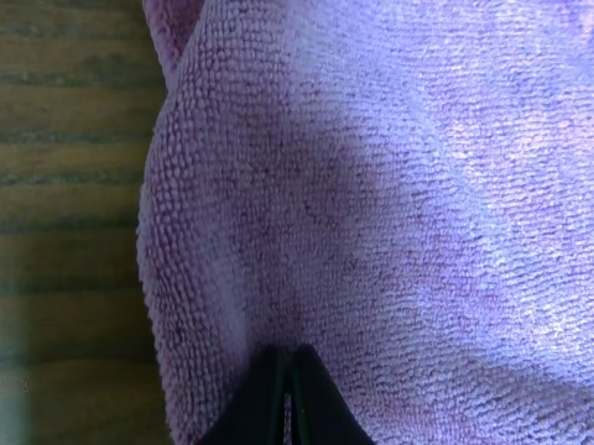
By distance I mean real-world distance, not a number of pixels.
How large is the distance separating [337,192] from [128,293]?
0.057 metres

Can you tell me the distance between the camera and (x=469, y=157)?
122mm

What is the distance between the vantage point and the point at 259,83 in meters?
0.097

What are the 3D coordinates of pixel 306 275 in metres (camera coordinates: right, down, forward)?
(0.002, 0.013, 0.101)

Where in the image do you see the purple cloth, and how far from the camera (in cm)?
[417, 186], 11.3 cm

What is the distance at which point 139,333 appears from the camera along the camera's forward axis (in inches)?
3.57

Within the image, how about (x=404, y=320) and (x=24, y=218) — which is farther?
(x=404, y=320)

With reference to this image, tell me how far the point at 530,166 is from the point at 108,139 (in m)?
0.123

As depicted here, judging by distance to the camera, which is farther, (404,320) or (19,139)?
(404,320)

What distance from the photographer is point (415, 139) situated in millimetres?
113

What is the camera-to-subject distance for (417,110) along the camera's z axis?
11.5 centimetres

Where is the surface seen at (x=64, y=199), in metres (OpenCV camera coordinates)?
(-0.052, -0.005, 0.088)

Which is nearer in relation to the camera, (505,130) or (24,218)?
(24,218)

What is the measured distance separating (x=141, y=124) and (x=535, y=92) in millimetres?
120

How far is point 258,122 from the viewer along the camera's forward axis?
0.322 ft

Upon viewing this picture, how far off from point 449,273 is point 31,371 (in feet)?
0.349

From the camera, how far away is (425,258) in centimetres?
11.3

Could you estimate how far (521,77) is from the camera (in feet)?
0.422
